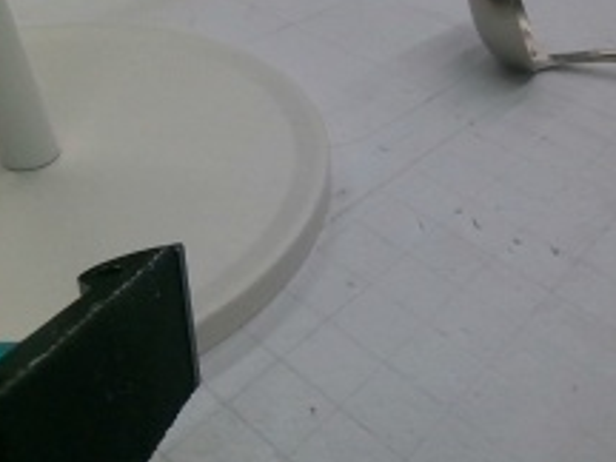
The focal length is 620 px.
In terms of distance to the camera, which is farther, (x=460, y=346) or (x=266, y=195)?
(x=266, y=195)

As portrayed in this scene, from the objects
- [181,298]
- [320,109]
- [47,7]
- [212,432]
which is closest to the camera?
[181,298]

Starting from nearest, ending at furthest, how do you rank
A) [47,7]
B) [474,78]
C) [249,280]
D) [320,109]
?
[249,280] → [320,109] → [474,78] → [47,7]

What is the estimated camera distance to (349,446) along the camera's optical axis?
162 mm

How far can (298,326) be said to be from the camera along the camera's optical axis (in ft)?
0.629

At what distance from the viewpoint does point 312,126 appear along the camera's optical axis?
254 mm

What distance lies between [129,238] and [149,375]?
0.131 m

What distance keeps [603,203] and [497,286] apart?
0.068m

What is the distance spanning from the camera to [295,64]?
31.2 cm

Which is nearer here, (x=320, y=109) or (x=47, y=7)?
(x=320, y=109)

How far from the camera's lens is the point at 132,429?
82 mm

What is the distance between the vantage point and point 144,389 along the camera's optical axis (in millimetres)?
84

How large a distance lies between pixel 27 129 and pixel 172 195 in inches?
2.06

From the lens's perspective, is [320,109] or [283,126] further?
[320,109]

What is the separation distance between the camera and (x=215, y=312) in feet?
0.607

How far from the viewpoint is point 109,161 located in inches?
9.47

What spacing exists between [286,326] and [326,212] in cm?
5.3

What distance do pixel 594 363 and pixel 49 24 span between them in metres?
0.279

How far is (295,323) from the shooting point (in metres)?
0.193

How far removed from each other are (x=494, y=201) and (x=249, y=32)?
17.2 cm

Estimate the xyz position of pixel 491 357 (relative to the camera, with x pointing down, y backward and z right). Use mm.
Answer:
(38, -180, 55)

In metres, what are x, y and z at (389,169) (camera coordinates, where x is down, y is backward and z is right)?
(-0.025, -0.248, 0.033)

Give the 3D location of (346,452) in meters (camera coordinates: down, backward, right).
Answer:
(0.057, -0.161, 0.010)
